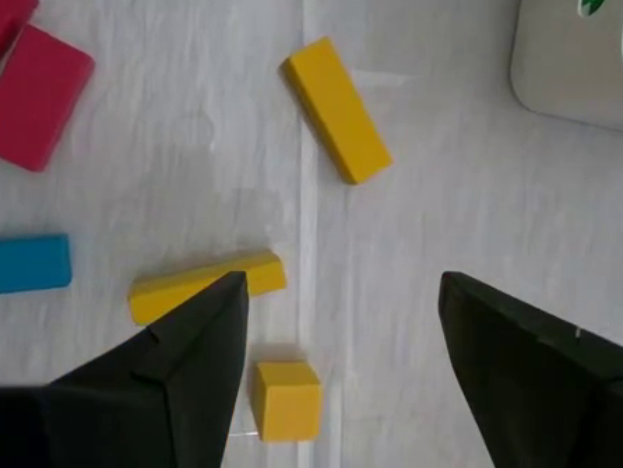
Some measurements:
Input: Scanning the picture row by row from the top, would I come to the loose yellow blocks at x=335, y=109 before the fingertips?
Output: yes
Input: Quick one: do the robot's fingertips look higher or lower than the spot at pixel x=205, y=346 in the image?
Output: higher
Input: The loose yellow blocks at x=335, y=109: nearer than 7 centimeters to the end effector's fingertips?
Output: no
